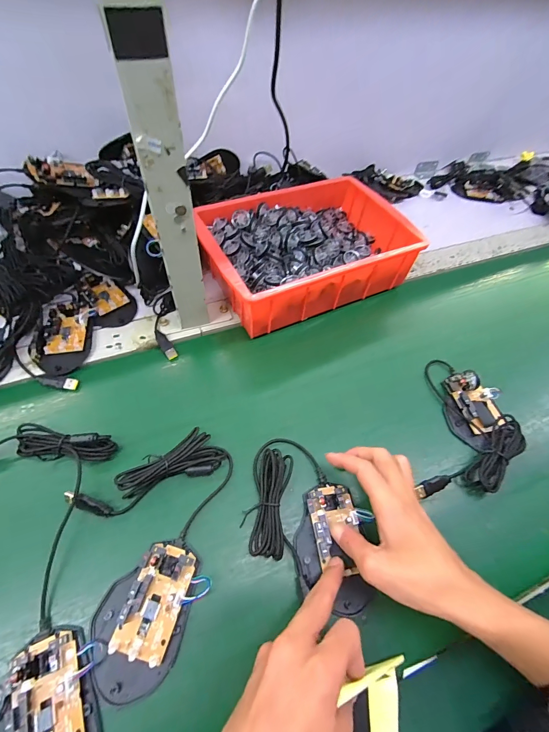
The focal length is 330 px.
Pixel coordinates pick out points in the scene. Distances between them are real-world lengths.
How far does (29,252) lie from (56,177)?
108 millimetres

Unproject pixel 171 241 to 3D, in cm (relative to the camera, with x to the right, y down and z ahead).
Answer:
(-10.5, -12.7, 33.6)

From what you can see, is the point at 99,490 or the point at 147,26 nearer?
the point at 147,26

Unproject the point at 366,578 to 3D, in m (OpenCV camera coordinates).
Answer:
(0.074, 0.170, 0.264)

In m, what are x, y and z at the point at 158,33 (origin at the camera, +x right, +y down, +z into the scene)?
(-0.076, -0.216, 0.214)

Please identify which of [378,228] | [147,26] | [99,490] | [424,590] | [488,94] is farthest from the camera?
[488,94]

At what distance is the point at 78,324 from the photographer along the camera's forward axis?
1.391 feet

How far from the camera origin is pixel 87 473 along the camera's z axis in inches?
13.31

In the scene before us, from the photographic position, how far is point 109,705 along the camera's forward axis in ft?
0.824

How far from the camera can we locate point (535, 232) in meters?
0.659

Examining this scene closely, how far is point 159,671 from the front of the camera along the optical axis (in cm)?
26.2

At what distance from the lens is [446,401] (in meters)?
0.417

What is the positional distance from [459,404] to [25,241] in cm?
60.1

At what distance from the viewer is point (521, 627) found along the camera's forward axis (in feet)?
0.764

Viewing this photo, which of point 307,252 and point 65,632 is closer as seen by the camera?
point 65,632

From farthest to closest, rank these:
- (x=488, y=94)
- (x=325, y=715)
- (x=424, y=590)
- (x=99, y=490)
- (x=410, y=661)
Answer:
(x=488, y=94)
(x=99, y=490)
(x=410, y=661)
(x=424, y=590)
(x=325, y=715)

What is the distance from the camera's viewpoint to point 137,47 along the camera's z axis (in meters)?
0.215

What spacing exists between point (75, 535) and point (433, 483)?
0.361 meters

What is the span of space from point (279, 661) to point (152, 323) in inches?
15.25

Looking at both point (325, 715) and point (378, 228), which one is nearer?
point (325, 715)

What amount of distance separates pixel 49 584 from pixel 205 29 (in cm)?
84.8

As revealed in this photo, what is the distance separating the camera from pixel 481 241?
61.0cm

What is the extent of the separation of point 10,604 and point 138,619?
0.112 meters
